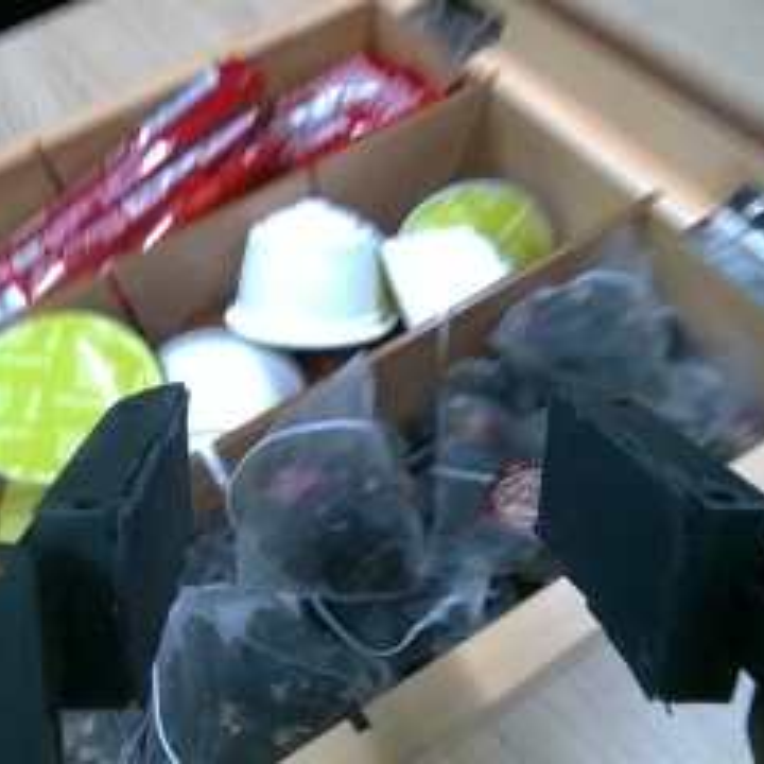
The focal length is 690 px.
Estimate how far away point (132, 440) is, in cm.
8.3
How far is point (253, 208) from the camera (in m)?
0.211
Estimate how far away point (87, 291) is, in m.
0.204
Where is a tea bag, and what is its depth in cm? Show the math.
Position in the image: (329, 507)
Edges: (312, 395), (334, 598)
Size in pixels = sqrt((334 - 312)^2 + (598 - 395)^2) = 204 px
Real size ≈ 4.7 cm
Distance = focal length * real size / size in pixels = 690 * 4.7 / 204 = 15.9 cm
